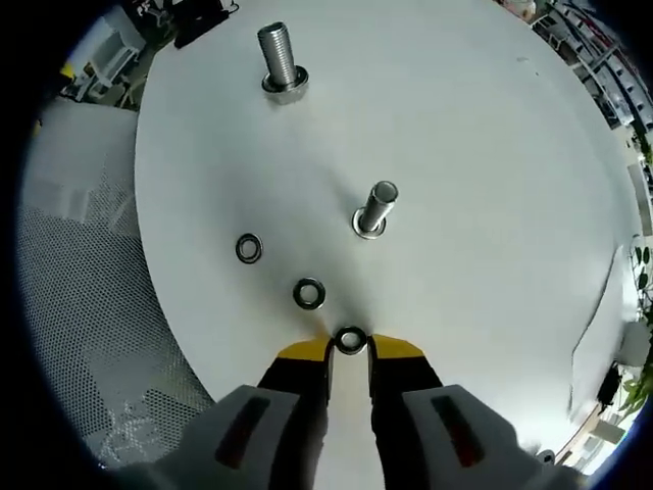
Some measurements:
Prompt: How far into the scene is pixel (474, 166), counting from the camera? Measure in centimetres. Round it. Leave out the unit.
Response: 14

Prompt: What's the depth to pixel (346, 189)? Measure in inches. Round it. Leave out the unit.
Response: 5

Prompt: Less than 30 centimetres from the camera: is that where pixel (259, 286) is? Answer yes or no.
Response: Yes.

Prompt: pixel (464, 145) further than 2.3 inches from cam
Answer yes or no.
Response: Yes.

